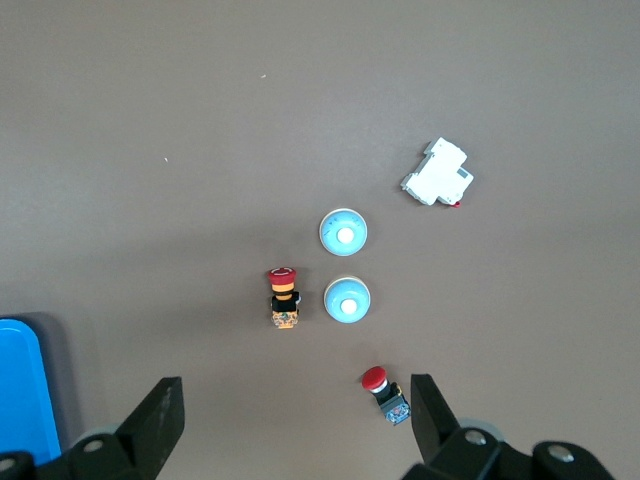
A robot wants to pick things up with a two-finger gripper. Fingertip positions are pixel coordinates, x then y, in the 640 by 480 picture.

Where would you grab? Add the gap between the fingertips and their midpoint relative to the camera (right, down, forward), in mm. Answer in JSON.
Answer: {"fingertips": [[404, 199], [466, 168]], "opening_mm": 90, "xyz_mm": [150, -77, 512]}

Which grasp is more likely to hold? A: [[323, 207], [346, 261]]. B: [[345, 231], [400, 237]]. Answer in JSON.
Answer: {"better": "A", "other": "finger_hits_object"}

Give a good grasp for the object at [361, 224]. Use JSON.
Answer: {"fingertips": [[316, 247], [369, 215]]}

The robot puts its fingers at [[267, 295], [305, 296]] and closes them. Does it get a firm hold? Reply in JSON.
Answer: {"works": true}

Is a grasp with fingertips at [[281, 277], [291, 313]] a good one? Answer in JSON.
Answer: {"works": false, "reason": "too_narrow"}

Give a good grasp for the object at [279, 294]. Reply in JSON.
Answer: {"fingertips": [[265, 297], [307, 294]]}

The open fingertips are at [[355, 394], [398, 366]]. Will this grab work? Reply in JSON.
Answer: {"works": true}

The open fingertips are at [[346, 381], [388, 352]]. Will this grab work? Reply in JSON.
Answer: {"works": false, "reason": "slips"}

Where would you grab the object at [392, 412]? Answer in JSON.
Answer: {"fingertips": [[370, 402], [403, 380]]}

